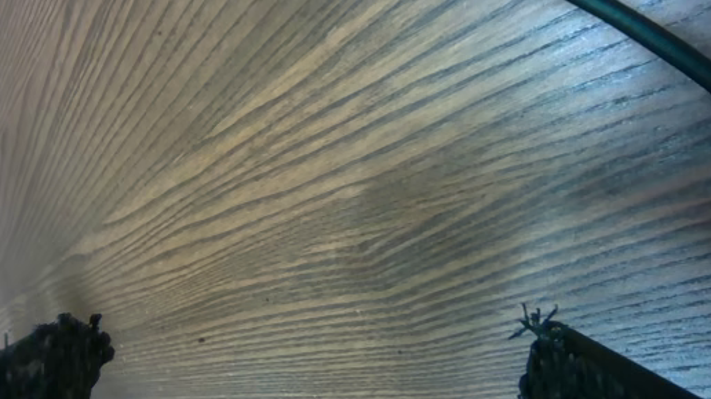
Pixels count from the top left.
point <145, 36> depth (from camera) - 0.213 m
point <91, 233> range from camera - 0.303 m
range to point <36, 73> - 0.289 m
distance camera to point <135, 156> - 0.246 m
